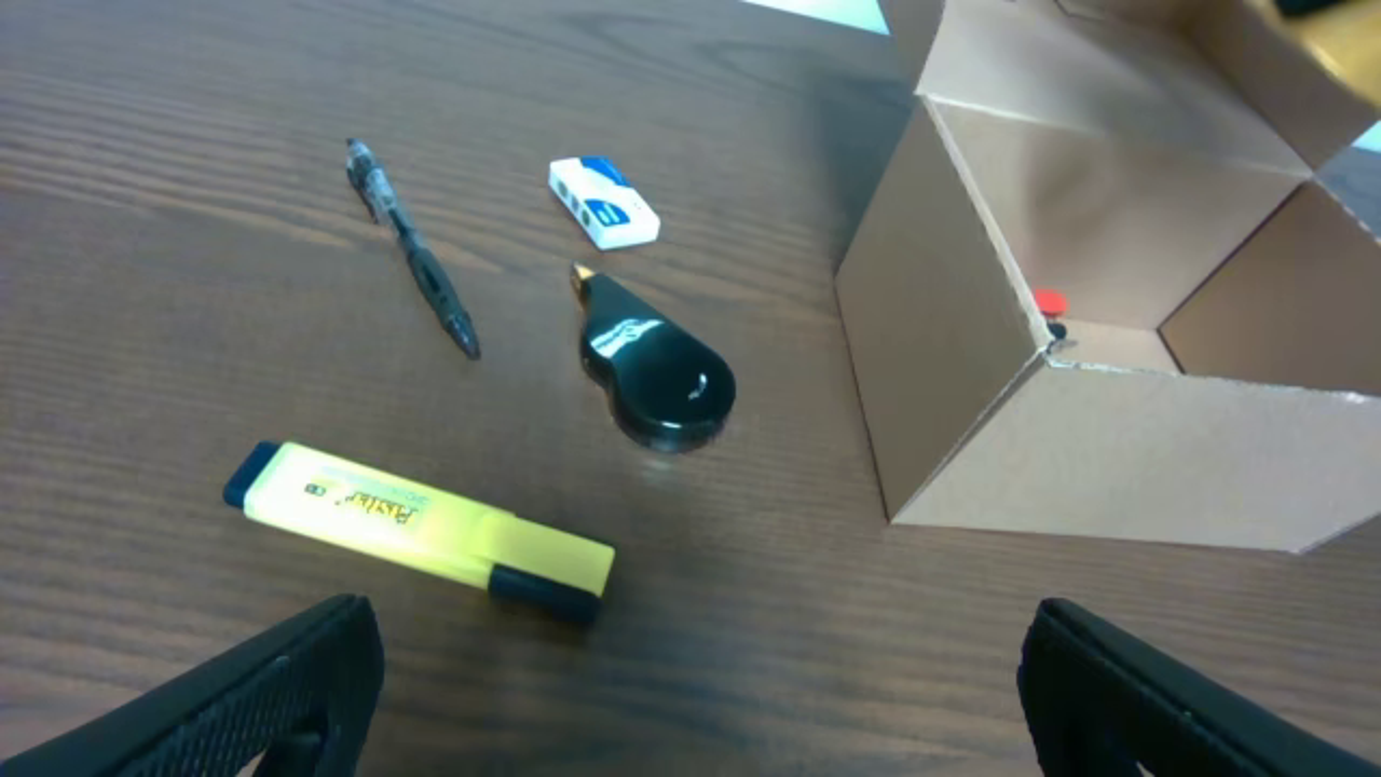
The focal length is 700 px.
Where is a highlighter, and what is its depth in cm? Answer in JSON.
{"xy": [298, 488], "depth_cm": 20.6}
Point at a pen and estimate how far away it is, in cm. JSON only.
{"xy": [367, 175], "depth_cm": 30.7}
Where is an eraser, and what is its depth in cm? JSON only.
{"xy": [607, 206], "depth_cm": 31.7}
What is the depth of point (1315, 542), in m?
0.288
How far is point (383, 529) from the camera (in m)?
0.205
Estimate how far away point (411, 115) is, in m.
0.355
